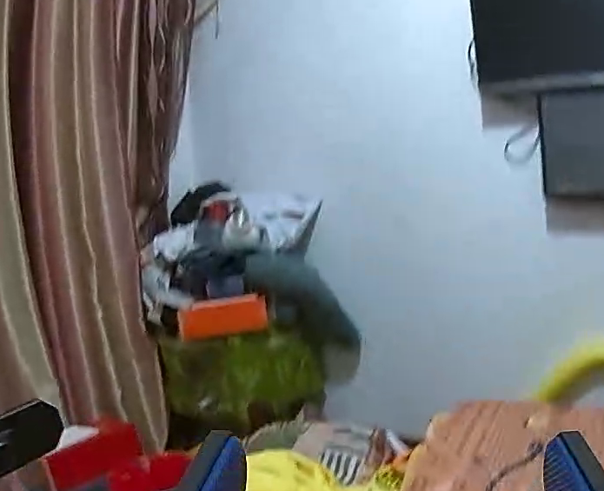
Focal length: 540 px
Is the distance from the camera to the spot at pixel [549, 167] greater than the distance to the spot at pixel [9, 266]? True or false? False
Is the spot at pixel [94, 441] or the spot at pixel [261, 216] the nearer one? spot at pixel [94, 441]
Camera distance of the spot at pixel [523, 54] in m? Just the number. 1.33
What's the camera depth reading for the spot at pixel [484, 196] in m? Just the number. 1.52
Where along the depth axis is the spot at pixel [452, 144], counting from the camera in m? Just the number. 1.57
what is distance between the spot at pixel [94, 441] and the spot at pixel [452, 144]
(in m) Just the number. 1.29
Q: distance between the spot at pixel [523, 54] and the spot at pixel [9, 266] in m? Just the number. 1.68
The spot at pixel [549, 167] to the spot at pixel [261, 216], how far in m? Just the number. 0.96
